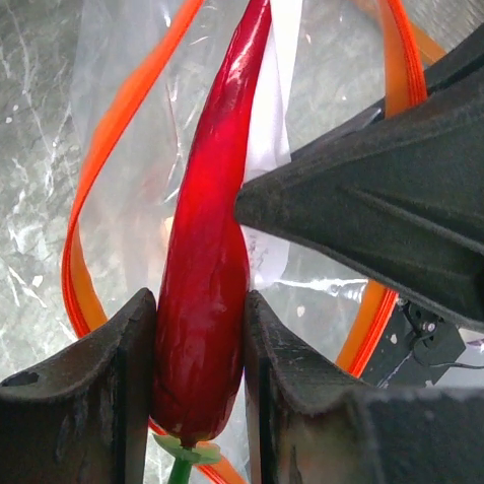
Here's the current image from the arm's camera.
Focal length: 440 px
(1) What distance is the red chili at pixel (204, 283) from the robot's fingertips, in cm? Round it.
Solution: 2 cm
